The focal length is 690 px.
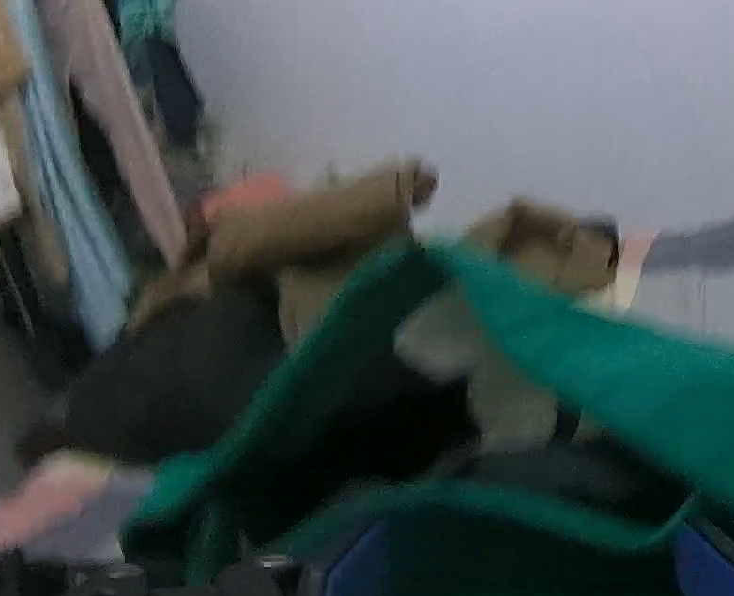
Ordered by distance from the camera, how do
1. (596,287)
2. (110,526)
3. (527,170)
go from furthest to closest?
(527,170), (596,287), (110,526)

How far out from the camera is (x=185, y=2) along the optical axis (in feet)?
7.803

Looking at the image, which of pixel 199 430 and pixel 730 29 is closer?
pixel 199 430

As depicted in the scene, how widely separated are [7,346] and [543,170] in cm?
172.1

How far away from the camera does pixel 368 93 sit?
210.6 cm

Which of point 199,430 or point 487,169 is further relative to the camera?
point 487,169

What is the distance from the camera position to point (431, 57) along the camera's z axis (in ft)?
6.410

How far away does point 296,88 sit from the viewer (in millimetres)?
2239

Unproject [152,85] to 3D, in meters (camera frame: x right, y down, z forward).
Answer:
(-0.639, -0.609, 1.911)

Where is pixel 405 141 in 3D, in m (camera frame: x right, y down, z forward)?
(0.103, -0.473, 2.097)

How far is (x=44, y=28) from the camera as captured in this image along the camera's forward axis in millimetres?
1736

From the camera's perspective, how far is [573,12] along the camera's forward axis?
1697 millimetres

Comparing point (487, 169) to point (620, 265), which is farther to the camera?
point (487, 169)

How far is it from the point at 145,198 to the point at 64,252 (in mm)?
259

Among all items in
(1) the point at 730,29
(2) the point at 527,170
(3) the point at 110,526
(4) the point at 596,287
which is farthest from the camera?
(2) the point at 527,170

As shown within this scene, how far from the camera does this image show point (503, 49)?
6.025ft

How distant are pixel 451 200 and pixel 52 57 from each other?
125.5cm

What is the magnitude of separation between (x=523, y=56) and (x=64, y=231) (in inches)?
49.97

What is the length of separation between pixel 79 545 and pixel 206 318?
28.7cm

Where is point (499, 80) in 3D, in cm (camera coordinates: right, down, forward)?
(34.7, -60.9, 187.1)

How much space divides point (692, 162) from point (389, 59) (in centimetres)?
92.6

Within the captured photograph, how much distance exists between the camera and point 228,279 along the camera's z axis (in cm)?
79.2

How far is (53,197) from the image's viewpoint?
1602mm
